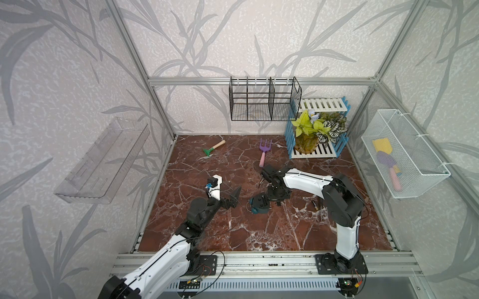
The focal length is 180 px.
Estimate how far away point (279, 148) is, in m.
1.16
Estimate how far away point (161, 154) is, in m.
1.15
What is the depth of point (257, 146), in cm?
117.0
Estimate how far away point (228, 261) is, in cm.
77.4
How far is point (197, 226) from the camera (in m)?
0.61
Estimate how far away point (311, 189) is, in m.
0.59
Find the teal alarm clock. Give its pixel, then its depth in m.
(259, 204), 0.869 m
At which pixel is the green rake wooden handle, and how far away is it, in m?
(208, 151), 1.143 m
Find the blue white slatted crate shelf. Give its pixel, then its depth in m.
(333, 150), 1.124 m
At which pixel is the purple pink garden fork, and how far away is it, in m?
(264, 148), 1.155 m
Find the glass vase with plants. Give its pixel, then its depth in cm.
(311, 127), 93.9 cm
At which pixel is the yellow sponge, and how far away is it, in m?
(386, 148), 0.883 m
